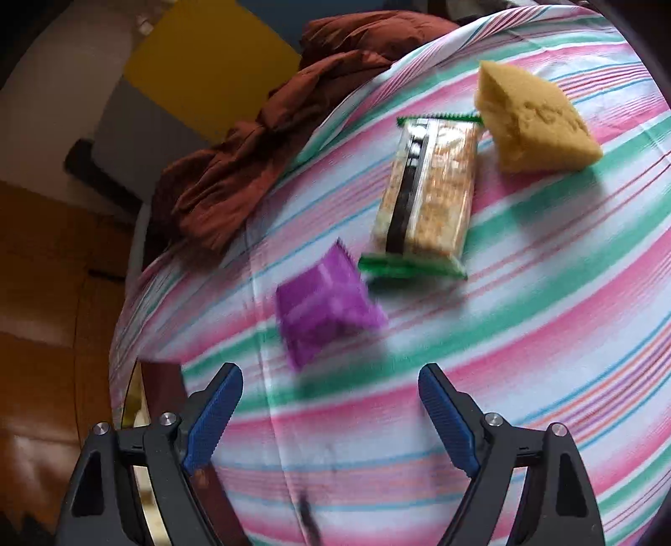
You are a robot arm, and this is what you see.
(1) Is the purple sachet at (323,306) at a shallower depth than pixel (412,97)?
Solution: Yes.
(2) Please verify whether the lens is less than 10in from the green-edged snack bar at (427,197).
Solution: Yes.
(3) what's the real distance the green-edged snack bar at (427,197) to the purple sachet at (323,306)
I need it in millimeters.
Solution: Roughly 80mm.
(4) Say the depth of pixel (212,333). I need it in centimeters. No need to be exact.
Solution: Roughly 23cm.
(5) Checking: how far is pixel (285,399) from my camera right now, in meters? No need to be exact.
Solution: Roughly 0.17m.
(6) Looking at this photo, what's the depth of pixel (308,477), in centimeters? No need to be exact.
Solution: Roughly 14cm.
